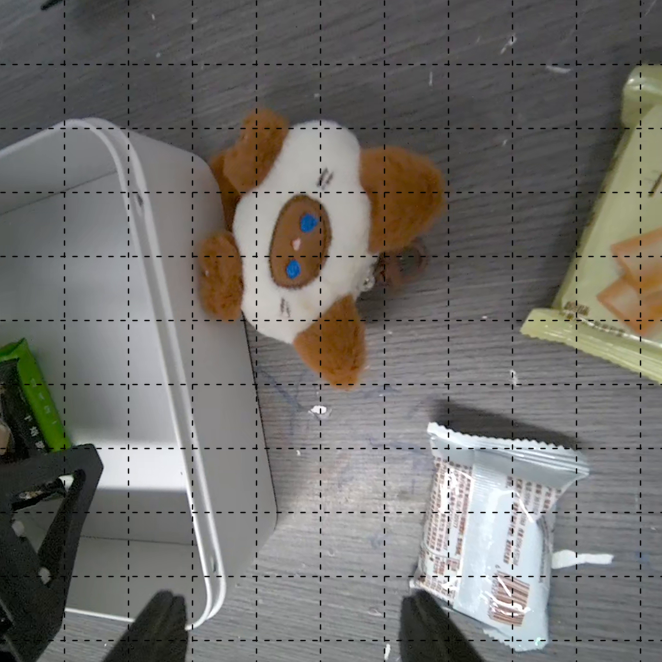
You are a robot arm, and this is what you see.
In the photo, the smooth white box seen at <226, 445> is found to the left of the gripper.
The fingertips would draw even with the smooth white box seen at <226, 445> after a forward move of 7.9 cm.
